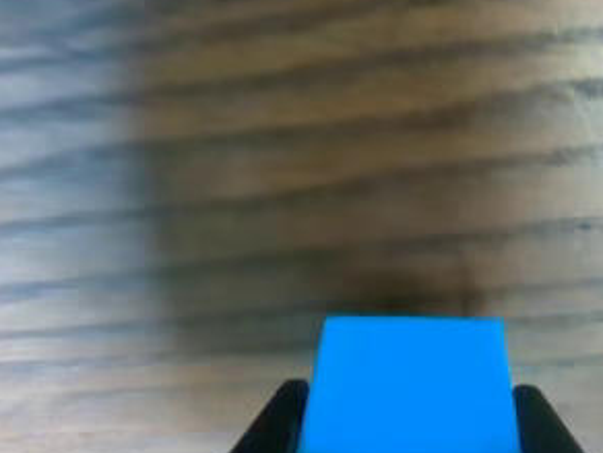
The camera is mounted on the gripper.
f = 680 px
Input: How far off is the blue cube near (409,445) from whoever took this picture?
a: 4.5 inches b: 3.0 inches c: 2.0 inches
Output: b
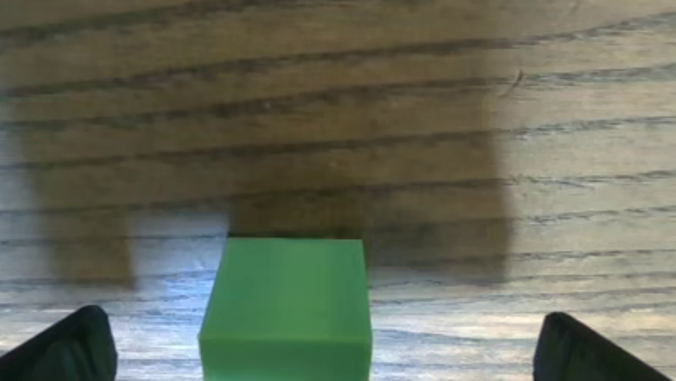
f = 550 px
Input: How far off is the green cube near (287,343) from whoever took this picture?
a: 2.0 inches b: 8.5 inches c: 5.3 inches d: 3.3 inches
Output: d
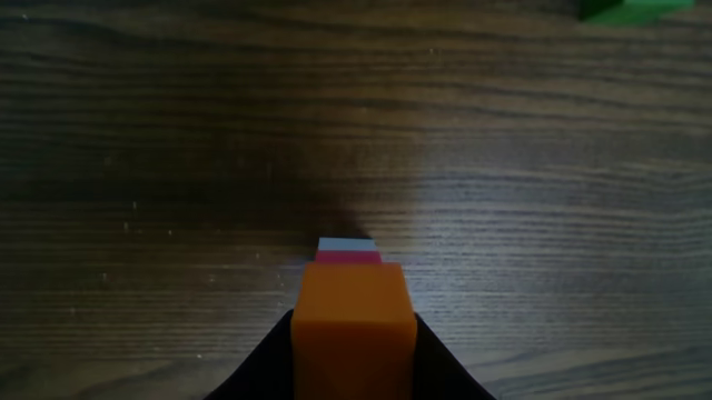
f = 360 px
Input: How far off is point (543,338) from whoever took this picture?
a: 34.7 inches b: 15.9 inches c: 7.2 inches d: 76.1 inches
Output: c
